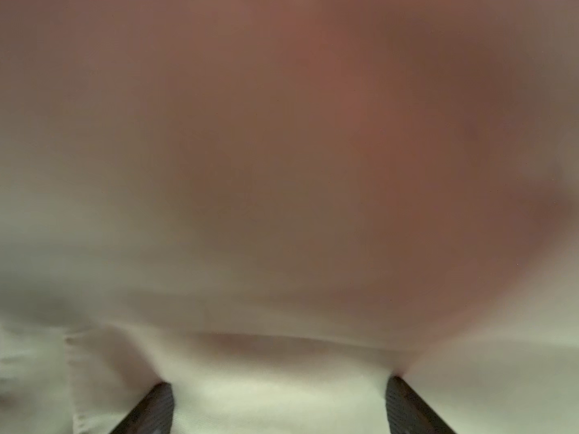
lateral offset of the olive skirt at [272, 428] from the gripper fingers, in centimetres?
Something like 0.3 centimeters left.
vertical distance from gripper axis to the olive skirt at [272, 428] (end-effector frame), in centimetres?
Jog 2.0 centimeters down.
